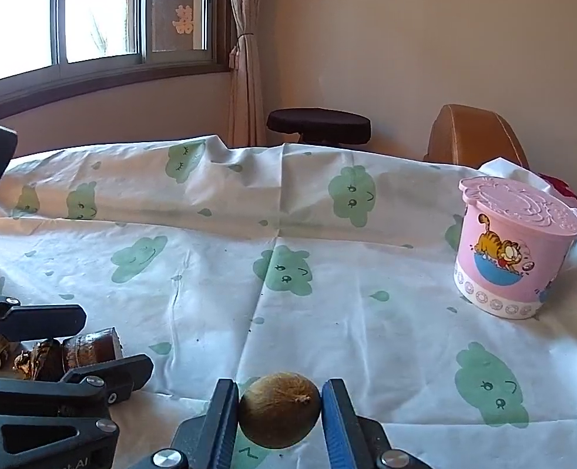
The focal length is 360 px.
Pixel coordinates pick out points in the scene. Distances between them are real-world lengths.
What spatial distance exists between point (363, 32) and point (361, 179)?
7.140ft

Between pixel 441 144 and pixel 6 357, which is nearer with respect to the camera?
pixel 6 357

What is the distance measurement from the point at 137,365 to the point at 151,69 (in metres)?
1.808

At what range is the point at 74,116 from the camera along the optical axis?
126.5 cm

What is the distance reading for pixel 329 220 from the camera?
324 millimetres

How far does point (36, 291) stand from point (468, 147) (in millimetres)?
1197

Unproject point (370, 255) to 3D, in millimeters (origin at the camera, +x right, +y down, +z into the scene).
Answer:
(69, 17, 299)

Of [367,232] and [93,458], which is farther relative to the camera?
[367,232]

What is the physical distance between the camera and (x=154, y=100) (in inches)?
65.82

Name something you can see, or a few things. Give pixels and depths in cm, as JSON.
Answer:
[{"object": "brown kiwi", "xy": [280, 417], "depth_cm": 10.3}]

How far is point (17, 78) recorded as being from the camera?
3.307 feet

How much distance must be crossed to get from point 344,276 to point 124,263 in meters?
0.177

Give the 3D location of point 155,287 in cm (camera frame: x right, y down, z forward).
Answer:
(-9.6, 3.6, 24.6)

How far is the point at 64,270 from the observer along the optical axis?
0.264 meters

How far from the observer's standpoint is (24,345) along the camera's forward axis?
178 millimetres

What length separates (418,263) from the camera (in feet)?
0.962

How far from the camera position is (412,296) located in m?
0.253
